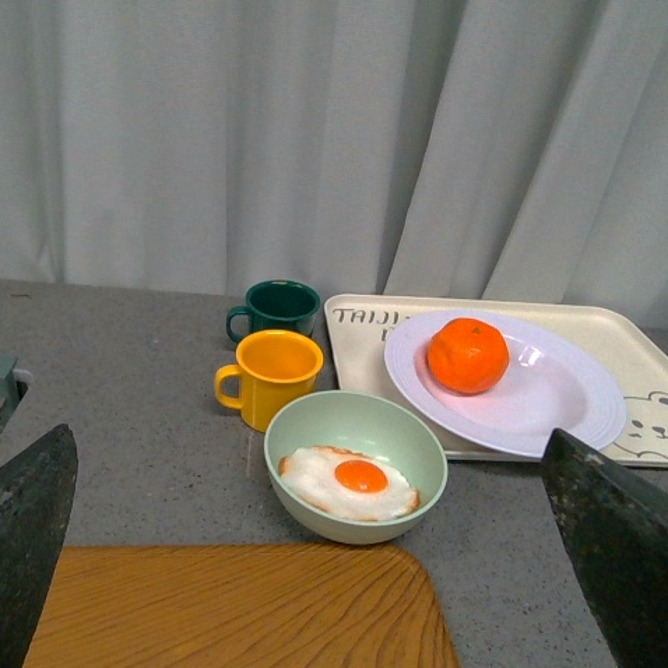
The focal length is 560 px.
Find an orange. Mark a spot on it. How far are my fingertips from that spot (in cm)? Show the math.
Where the fingertips would meet: at (310, 444), depth ≈ 10.2 cm
Orange: at (467, 355), depth ≈ 52.2 cm
Forward = object depth - fingertip depth = 52.2 - 10.2 = 42.0 cm
Right of the fingertips ≈ 19.0 cm
Down from the fingertips ≈ -0.7 cm
Straight-line distance = sqrt(forward^2 + right^2 + down^2) = sqrt(42.0^2 + 19.0^2 + (-0.7)^2) = 46.1 cm
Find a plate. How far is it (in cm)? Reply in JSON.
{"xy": [554, 385], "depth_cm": 57.6}
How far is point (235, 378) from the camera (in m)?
0.55
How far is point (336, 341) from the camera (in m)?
0.63
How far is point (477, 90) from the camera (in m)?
0.54
